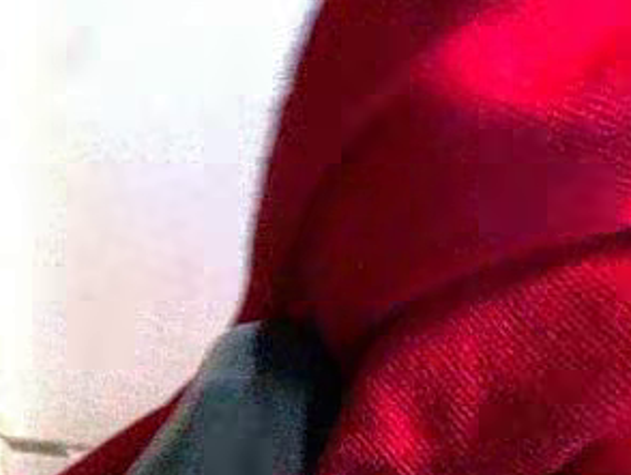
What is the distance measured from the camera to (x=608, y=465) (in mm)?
61

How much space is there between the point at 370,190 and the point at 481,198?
1.1cm

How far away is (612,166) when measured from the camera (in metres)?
0.06

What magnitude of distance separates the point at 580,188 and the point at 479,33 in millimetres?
14

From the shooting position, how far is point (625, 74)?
6.3 cm

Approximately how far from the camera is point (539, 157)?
0.07m

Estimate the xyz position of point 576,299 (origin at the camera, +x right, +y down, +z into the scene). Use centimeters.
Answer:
(1.9, 0.5, 6.3)

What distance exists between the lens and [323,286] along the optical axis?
80 millimetres

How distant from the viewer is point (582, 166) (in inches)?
2.50

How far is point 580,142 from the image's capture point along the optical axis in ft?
0.21

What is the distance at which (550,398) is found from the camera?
0.06 metres

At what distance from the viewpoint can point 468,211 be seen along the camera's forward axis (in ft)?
0.22

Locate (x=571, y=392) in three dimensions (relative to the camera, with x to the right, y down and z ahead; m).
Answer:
(0.019, 0.011, 0.062)

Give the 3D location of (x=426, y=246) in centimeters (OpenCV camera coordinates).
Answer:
(0.9, 0.1, 7.0)
